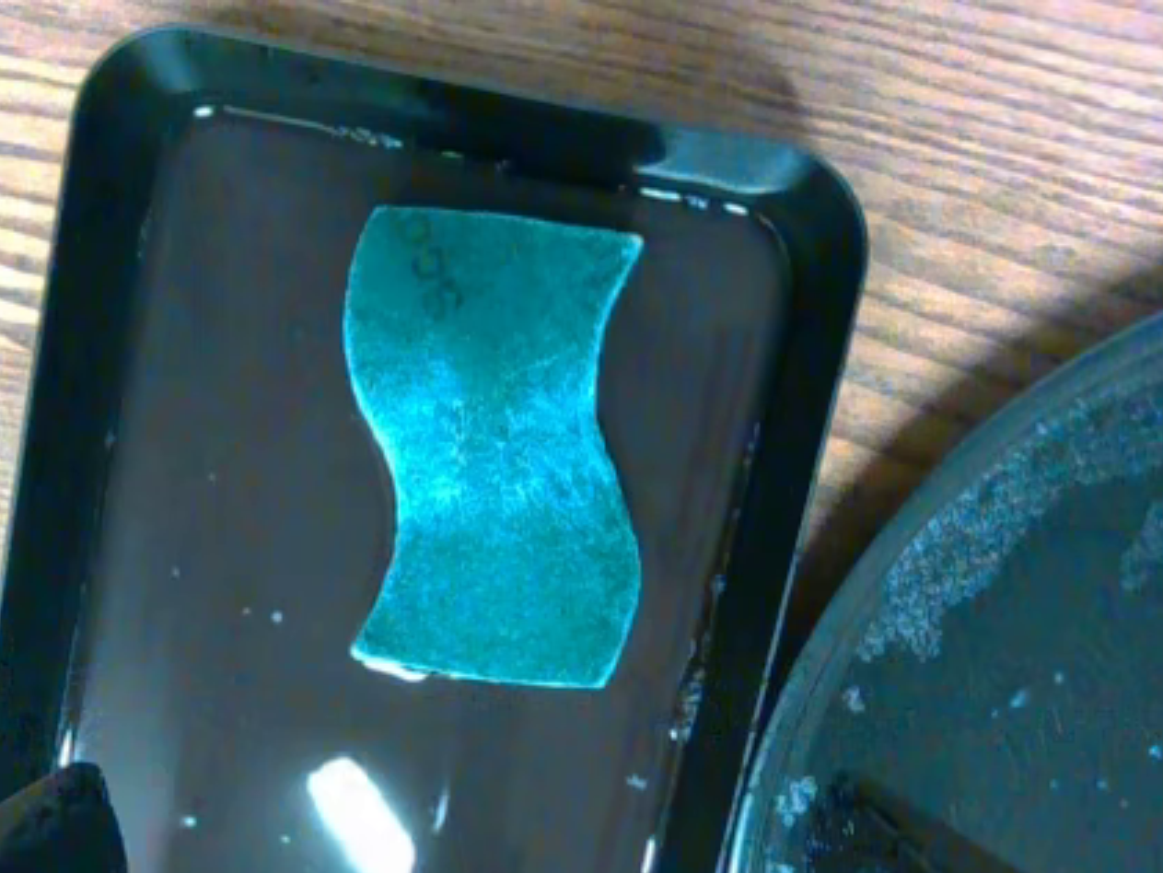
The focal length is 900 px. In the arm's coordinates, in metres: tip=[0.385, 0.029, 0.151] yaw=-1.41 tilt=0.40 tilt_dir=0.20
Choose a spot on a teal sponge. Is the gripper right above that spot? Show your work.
Teal sponge: at (498, 459)
Spot straight below the gripper: (468, 603)
Error right in the image ≈ 0.008 m
Error up in the image ≈ 0.036 m
Image right, in the arm's axes = (cos(yaw), sin(yaw)) = (cos(-1.41), sin(-1.41)) = (0.160, -0.987)
Image up, in the arm's axes = (-sin(yaw), cos(yaw)) = (0.987, 0.160)
Move = error right × image right + error up × image up = 0.008 × (0.160, -0.987) + 0.036 × (0.987, 0.160) = (0.037, -0.002) m
Goal = tip + move = (0.385, 0.029) + (0.037, -0.002) = (0.422, 0.027) m
Distance to move = √(0.037² + (-0.002)²) = 0.037 m
Lined up (within 0.02 m)? 0.037 ≥ 0.02, so no
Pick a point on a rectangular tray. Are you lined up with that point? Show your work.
Rectangular tray: at (56, 553)
Spot straight below the gripper: (468, 603)
Error right in the image ≈ -0.109 m
Error up in the image ≈ 0.011 m
Image right, in the arm's axes = (cos(yaw), sin(yaw)) = (cos(-1.41), sin(-1.41)) = (0.160, -0.987)
Image up, in the arm's axes = (-sin(yaw), cos(yaw)) = (0.987, 0.160)
Move = error right × image right + error up × image up = -0.109 × (0.160, -0.987) + 0.011 × (0.987, 0.160) = (-0.007, 0.109) m
Goal = tip + move = (0.385, 0.029) + (-0.007, 0.109) = (0.378, 0.138) m
Distance to move = √((-0.007)² + 0.109²) = 0.109 m
Lined up (within 0.02 m)? 0.109 ≥ 0.02, so no
